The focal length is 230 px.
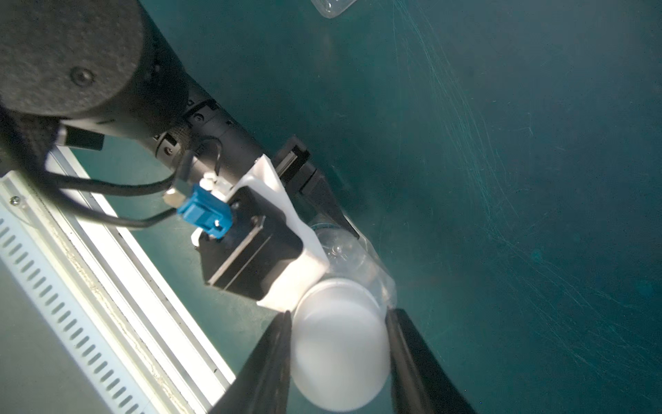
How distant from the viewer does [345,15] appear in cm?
25.4

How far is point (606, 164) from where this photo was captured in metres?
0.250

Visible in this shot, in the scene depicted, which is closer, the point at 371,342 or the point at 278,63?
the point at 371,342

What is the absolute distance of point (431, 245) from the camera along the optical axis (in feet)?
0.831

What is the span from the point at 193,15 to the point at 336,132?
200 millimetres

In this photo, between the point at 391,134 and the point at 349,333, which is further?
the point at 391,134

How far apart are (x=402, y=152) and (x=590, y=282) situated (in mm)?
241

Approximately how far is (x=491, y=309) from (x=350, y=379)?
0.239m

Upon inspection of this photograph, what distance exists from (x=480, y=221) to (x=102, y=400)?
0.455m

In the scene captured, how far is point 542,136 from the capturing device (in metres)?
0.251

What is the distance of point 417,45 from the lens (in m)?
0.253

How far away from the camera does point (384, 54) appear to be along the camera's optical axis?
25.4 centimetres

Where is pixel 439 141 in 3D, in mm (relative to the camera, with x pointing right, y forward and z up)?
(117, 253, 54)

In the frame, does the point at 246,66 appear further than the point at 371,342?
Yes

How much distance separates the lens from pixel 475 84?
0.828 ft

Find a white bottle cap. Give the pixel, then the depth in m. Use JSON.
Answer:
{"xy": [338, 344], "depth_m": 0.091}

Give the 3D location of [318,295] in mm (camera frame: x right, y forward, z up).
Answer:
(-5, 98, -40)

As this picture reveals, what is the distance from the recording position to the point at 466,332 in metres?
0.253
